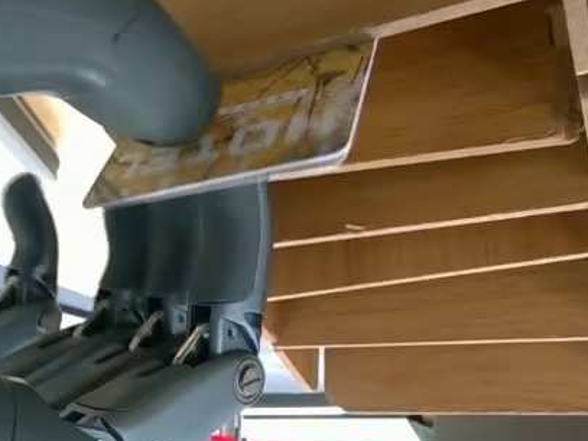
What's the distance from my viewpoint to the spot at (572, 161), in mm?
~144 mm
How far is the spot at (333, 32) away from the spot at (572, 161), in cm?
~6.1 cm
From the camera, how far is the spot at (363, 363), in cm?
~22.3 cm
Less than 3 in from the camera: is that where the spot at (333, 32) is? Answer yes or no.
no
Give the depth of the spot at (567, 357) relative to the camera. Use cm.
~19.9 cm
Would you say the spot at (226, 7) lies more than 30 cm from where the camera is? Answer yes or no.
no
